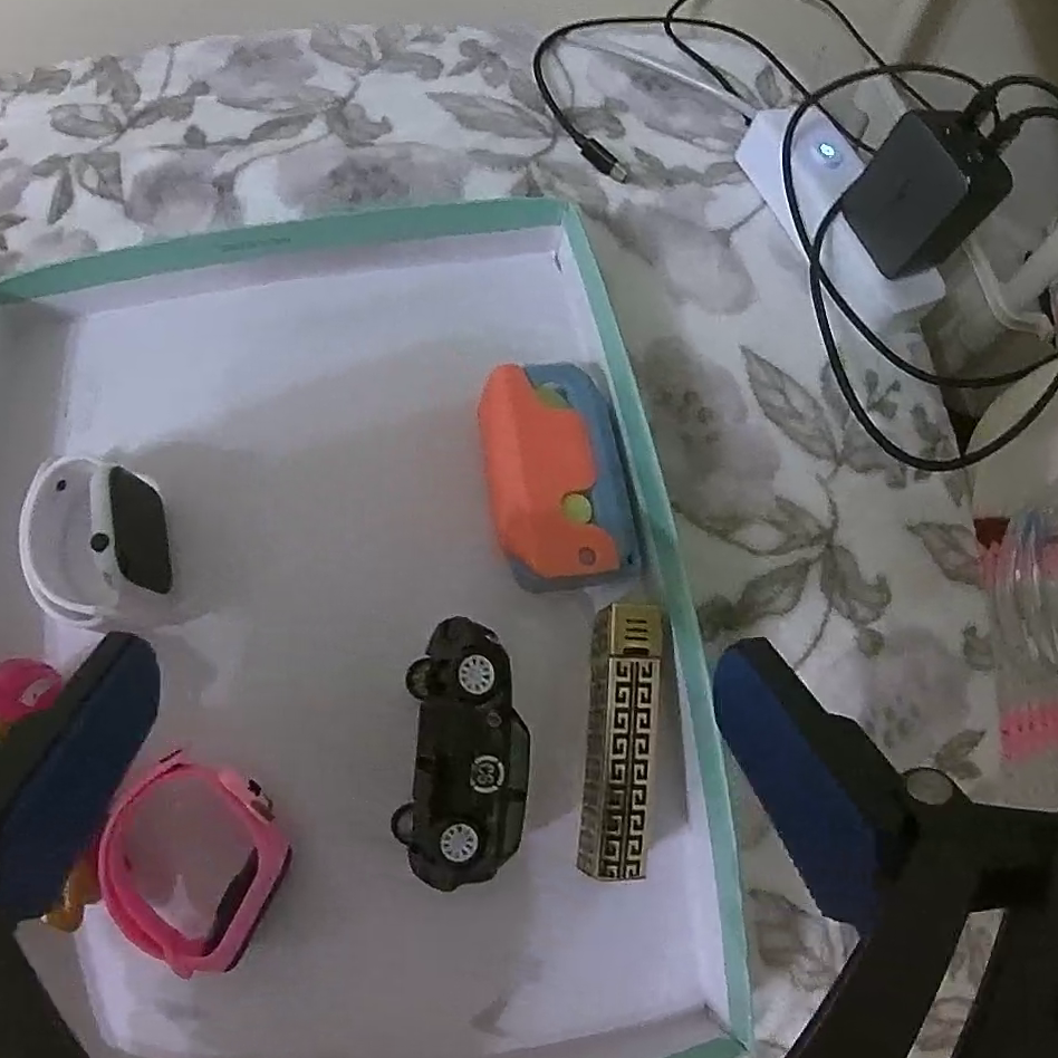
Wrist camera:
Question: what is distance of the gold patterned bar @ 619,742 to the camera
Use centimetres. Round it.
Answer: 17

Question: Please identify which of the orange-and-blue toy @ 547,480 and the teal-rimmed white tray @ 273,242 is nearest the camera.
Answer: orange-and-blue toy

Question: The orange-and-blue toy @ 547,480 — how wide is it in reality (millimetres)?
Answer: 44

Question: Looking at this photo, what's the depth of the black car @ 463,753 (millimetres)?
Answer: 157

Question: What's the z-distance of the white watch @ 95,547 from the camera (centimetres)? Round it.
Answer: 17

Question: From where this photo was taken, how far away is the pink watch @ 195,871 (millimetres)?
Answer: 167

